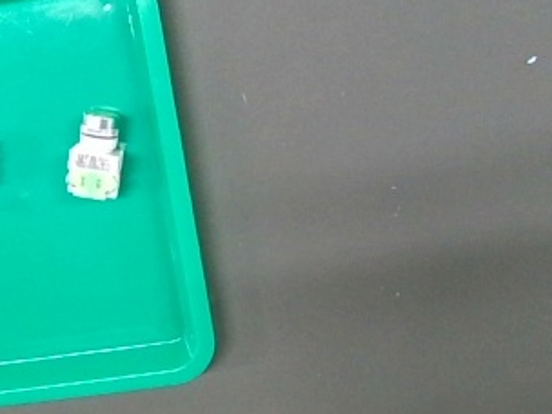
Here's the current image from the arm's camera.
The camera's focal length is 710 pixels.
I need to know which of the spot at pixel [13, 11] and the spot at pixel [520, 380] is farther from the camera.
The spot at pixel [520, 380]
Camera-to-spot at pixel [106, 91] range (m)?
~0.517 m
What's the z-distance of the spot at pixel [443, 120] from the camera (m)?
~0.542 m
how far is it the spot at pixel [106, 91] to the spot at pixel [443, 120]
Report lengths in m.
~0.252 m
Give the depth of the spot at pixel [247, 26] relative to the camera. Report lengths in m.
~0.514 m
